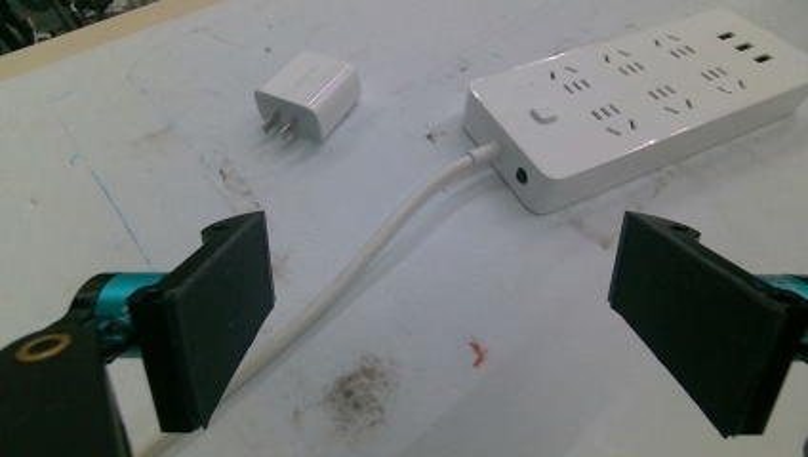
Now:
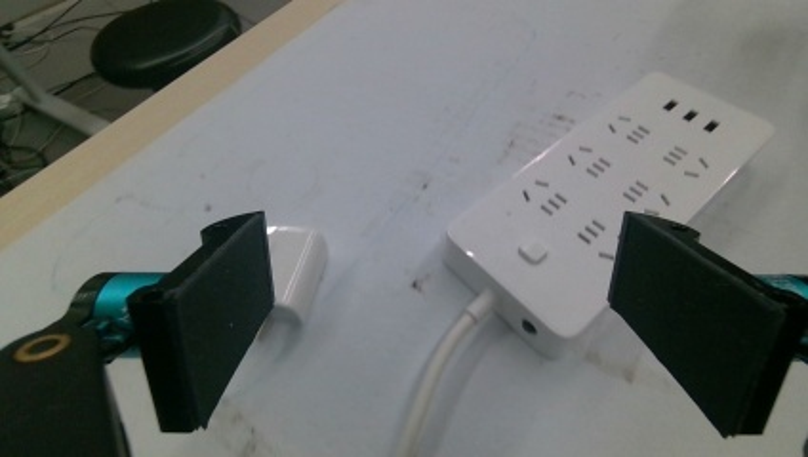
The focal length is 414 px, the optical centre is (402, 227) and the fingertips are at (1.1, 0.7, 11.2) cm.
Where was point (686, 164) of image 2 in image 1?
[723, 82]
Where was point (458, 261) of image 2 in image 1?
[472, 116]
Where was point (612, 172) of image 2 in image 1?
[644, 74]
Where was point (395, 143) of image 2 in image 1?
[447, 33]
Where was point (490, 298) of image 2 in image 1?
[494, 148]
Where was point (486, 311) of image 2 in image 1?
[487, 160]
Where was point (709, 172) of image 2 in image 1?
[744, 92]
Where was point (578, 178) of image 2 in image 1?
[608, 72]
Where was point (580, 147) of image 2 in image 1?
[619, 51]
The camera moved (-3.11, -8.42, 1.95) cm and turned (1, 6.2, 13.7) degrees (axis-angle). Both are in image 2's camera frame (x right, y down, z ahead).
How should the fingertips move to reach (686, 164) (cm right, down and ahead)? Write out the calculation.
Same point in image 1: (723, 82)
Lens distortion: small
With the camera's turn undone = (723, 82) rotated by (-1, -6.2, -13.7) degrees = (617, 38)
Disparity in y = 38 - 164 = -126 px
Pixels from centre = 38 - 227 = -189 px
Depth = (focal length * move down - pixels from centre * move ahead) / disparity = (414 * (-8.42) - (-189) * 1.95) / (-126) = (-3485.88 - (-368.55)) / (-126) = -3117.33 / (-126) = 24.7 cm
Right of the camera: about 17.2 cm
Down from the camera: about -3.8 cm
Offset = (right, down, depth) - fingertips = (17.2, -3.8, 24.7) - (1.1, 0.7, 11.2) = (16.1, -4.5, 13.5) cm
Would closing now pinch that exact spot? no
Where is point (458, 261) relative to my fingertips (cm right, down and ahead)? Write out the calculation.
Same point in image 1: (472, 116)
Lens distortion: small
With the camera's turn undone = (472, 116) rotated by (-1, -6.2, -13.7) degrees = (400, 117)
Disparity in y = 117 - 261 = -144 px
Pixels from centre = 117 - 227 = -110 px
Depth = (focal length * move down - pixels from centre * move ahead) / disparity = (414 * (-8.42) - (-110) * 1.95) / (-144) = (-3485.88 - (-214.5)) / (-144) = -3271.38 / (-144) = 22.7 cm
Right of the camera = (x - centre x) * depth / focal length = (458 - 402) * 22.7 / 414 = 3.1 cm
Down from the camera = (y - centre y) * depth / focal length = (261 - 227) * 22.7 / 414 = 1.9 cm
Offset = (right, down, depth) - fingertips = (3.1, 1.9, 22.7) - (1.1, 0.7, 11.2) = (2.0, 1.2, 11.5) cm
Would closing now pinch that exact spot? no
